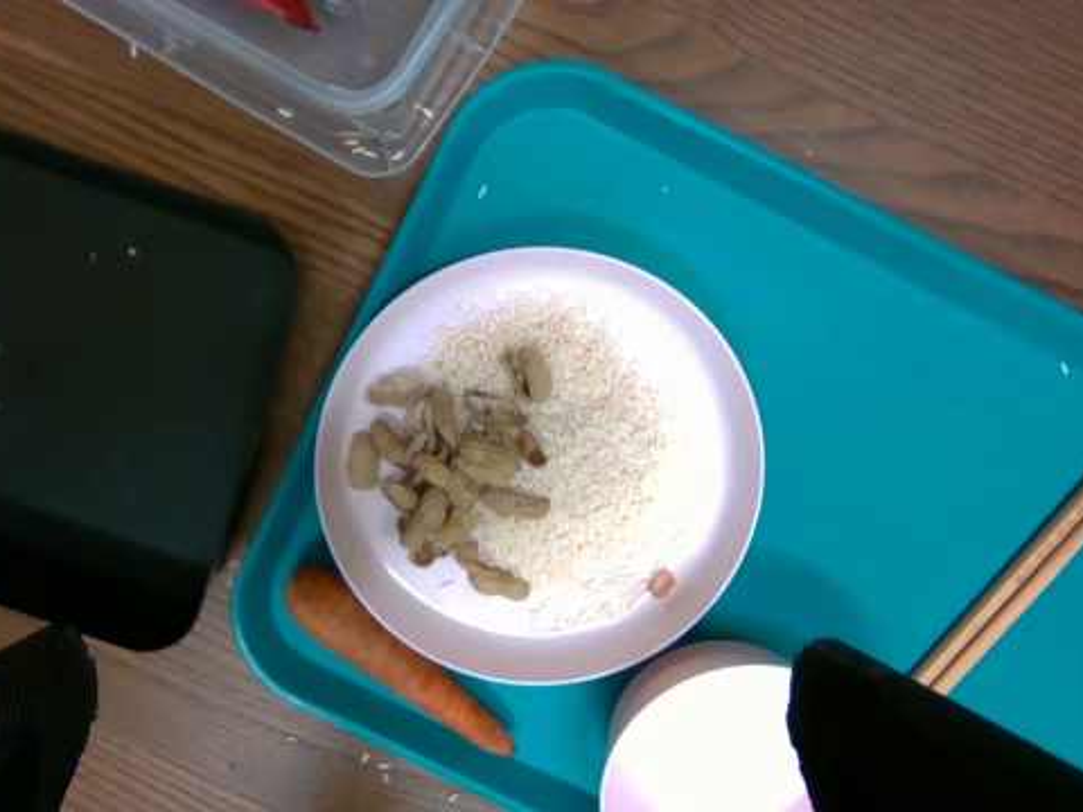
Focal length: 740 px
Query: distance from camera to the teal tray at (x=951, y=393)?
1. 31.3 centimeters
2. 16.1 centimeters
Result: 1
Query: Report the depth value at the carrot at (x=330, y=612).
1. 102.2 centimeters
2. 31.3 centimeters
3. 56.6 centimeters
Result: 2
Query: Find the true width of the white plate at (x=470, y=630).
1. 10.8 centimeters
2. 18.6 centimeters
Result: 2
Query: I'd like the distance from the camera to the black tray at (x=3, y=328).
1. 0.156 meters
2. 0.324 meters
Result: 2
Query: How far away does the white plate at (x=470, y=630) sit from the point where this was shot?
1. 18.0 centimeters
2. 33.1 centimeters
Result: 2
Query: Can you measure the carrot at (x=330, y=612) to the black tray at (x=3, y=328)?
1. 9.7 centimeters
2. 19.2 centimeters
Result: 2
